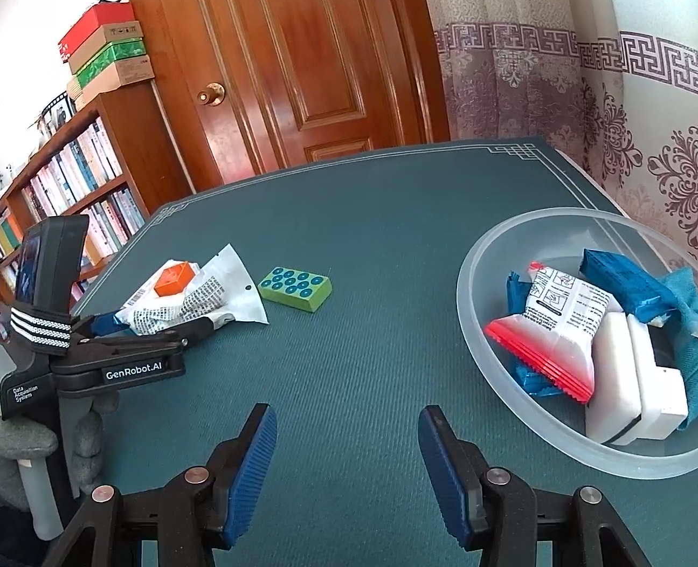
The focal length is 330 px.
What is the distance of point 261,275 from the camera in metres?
0.323

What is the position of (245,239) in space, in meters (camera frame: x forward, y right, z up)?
(0.395, -0.127, 0.056)

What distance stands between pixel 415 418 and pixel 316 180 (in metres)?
0.399

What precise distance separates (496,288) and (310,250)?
0.616 ft

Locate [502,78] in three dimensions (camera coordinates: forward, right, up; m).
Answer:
(0.415, 0.242, 0.336)

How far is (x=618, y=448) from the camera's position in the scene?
0.115m

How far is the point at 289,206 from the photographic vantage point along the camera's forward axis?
1.439 feet

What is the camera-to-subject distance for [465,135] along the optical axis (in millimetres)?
499

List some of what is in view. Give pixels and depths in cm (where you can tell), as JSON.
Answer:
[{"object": "brick", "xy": [296, 288], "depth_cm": 26.5}, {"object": "white box", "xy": [631, 385]}, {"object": "bookshelf", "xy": [75, 196], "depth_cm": 87.3}, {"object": "clear bowl", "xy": [474, 337]}, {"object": "red-edged packet", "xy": [555, 331], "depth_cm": 13.5}]

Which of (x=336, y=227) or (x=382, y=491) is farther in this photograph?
(x=336, y=227)

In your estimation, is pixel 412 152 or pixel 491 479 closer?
pixel 491 479

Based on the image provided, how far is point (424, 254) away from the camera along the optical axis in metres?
0.287

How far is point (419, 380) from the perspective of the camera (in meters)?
0.191

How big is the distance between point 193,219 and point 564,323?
0.544 meters

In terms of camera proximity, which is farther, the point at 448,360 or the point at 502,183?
the point at 502,183

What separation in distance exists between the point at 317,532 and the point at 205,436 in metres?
0.104

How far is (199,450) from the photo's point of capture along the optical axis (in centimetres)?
18.0

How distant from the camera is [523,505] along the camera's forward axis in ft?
0.184
